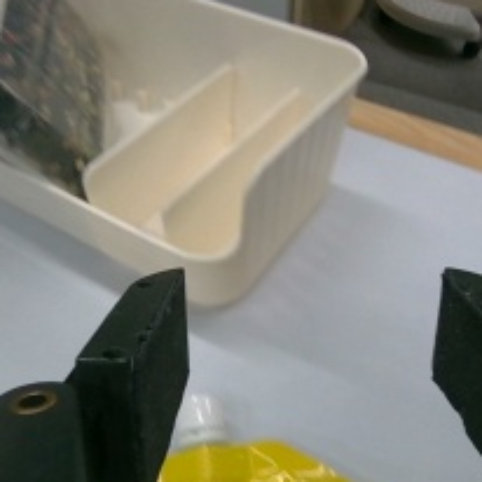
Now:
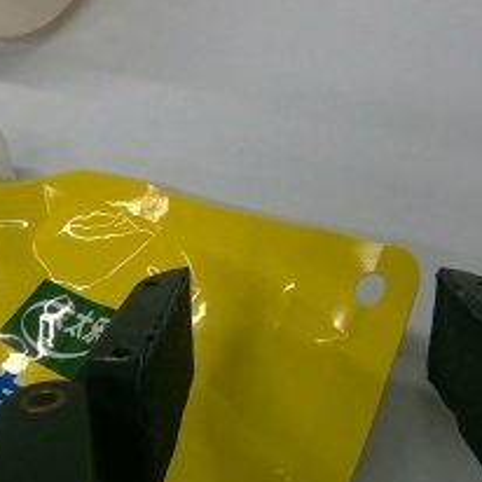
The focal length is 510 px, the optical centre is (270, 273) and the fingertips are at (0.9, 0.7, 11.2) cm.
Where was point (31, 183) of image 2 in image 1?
[242, 445]
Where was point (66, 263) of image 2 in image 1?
out of view
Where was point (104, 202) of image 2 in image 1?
[293, 471]
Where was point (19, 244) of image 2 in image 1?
out of view
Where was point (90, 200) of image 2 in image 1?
[283, 468]
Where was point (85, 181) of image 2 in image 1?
[278, 451]
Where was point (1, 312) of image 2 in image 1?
out of view
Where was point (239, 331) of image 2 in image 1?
out of view
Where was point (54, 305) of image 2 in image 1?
out of view
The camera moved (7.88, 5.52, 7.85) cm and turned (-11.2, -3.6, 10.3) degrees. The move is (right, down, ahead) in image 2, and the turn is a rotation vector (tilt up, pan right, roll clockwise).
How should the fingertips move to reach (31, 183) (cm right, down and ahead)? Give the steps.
Same point in image 1: (242, 445)
Lens distortion: small
With the camera's turn undone = (242, 445) rotated by (11.2, 3.6, -10.3) degrees = (296, 339)
Shift in x = 296 - 31 = 265 px
Pixels from centre = 296 - 270 = 26 px
Depth = (focal length · move right - pixels from centre · move ahead) / shift = (510 · 7.88 - 26 · 7.85) / 265 = (4018.8 - 204.1) / 265 = 3814.7 / 265 = 14.4 cm
Right of the camera = (x - centre x) · depth / focal length = (31 - 270) · 14.4 / 510 = -6.7 cm
Down from the camera = (y - centre y) · depth / focal length = (183 - 273) · 14.4 / 510 = -2.5 cm
Offset = (right, down, depth) - fingertips = (-6.7, -2.5, 14.4) - (0.9, 0.7, 11.2) = (-7.6, -3.2, 3.2) cm
Between the fingers? no
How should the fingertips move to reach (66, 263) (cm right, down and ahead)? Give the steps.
Same point in image 1: out of view, so can't triangulate
Depth by eye ≈ 13.3 cm
Right of the camera = (x - centre x) · depth / focal length = (66 - 270) · 13.3 / 510 = -5.3 cm
Down from the camera = (y - centre y) · depth / focal length = (263 - 273) · 13.3 / 510 = -0.3 cm
Offset = (right, down, depth) - fingertips = (-5.3, -0.3, 13.3) - (0.9, 0.7, 11.2) = (-6.2, -1.0, 2.1) cm
Between the fingers? no
